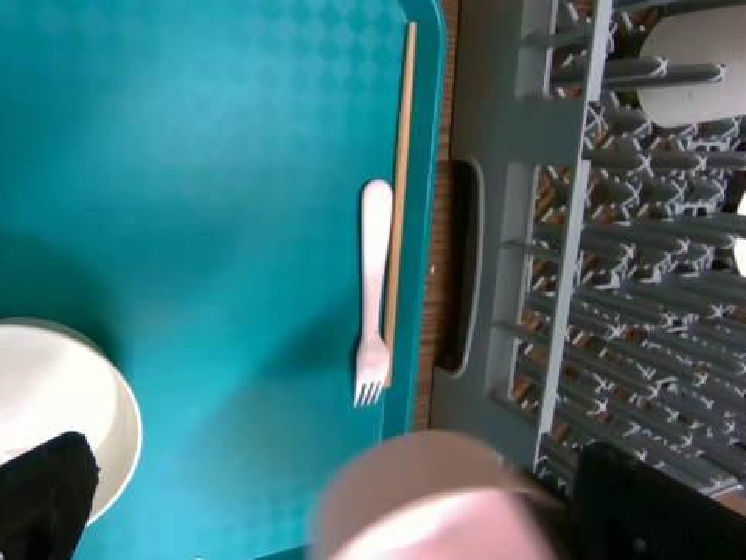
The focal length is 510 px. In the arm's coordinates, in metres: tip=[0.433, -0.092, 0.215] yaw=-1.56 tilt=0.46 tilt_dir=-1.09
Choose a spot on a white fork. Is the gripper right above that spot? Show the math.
White fork: pixel (376, 193)
Spot straight below the gripper: (179, 251)
Offset right in the picture ≈ 0.121 m
Offset up in the picture ≈ 0.031 m
Picture right, in the arm's axes = (cos(yaw), sin(yaw)) = (cos(-1.56), sin(-1.56)) = (0.011, -1.000)
Picture up, in the arm's axes = (-sin(yaw), cos(yaw)) = (1.000, 0.011)
Move = offset right * picture right + offset up * picture up = 0.121 * (0.011, -1.000) + 0.031 * (1.000, 0.011) = (0.032, -0.121) m
Target = tip + move = (0.433, -0.092) + (0.032, -0.121) = (0.465, -0.213) m
Length of the move = sqrt(0.032^2 + (-0.121)^2) = 0.125 m
Lined up (within 0.02 m)? 0.125 >= 0.02, so no
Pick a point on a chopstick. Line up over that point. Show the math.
Chopstick: pixel (412, 25)
Spot straight below the gripper: (179, 251)
Offset right in the picture ≈ 0.143 m
Offset up in the picture ≈ 0.130 m
Picture right, in the arm's axes = (cos(yaw), sin(yaw)) = (cos(-1.56), sin(-1.56)) = (0.011, -1.000)
Picture up, in the arm's axes = (-sin(yaw), cos(yaw)) = (1.000, 0.011)
Move = offset right * picture right + offset up * picture up = 0.143 * (0.011, -1.000) + 0.130 * (1.000, 0.011) = (0.132, -0.142) m
Target = tip + move = (0.433, -0.092) + (0.132, -0.142) = (0.565, -0.234) m
Length of the move = sqrt(0.132^2 + (-0.142)^2) = 0.194 m
Lined up already (within 0.02 m)? 0.194 >= 0.02, so no
